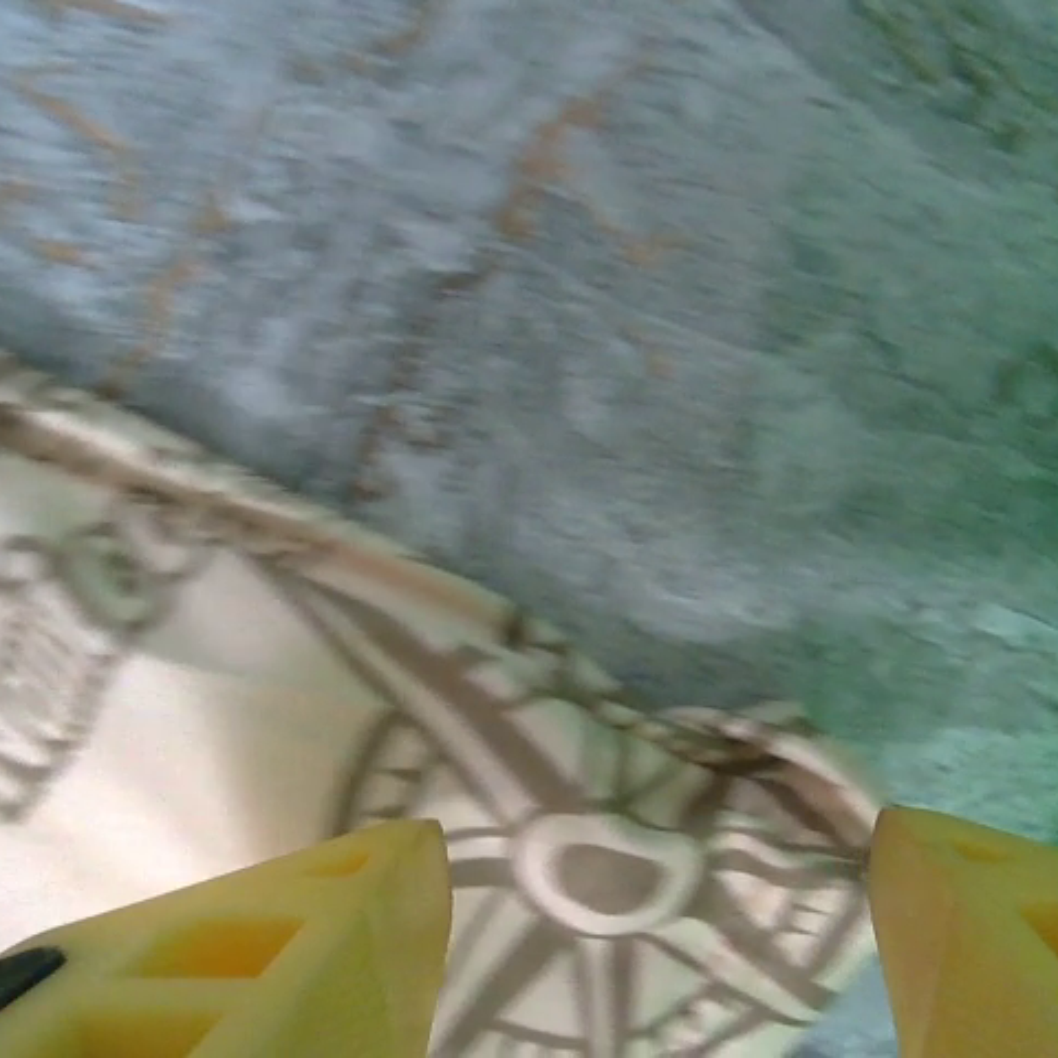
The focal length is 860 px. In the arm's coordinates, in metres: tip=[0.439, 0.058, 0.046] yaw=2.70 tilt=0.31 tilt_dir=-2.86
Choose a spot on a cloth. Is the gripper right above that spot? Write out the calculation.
Cloth: pixel (206, 677)
Where the gripper would land: (634, 787)
Offset right in the picture: about -0.050 m
Offset up in the picture: about 0.016 m
Picture right, in the arm's axes = (cos(yaw), sin(yaw)) = (cos(2.70), sin(2.70)) = (-0.904, 0.427)
Picture up, in the arm's axes = (-sin(yaw), cos(yaw)) = (-0.427, -0.904)
Move = offset right * picture right + offset up * picture up = -0.050 * (-0.904, 0.427) + 0.016 * (-0.427, -0.904) = (0.038, -0.036) m
Goal = tip + move = (0.439, 0.058) + (0.038, -0.036) = (0.477, 0.022) m
Length of the move = sqrt(0.038^2 + (-0.036)^2) = 0.052 m
Lined up (within 0.02 m)? 0.052 >= 0.02, so no
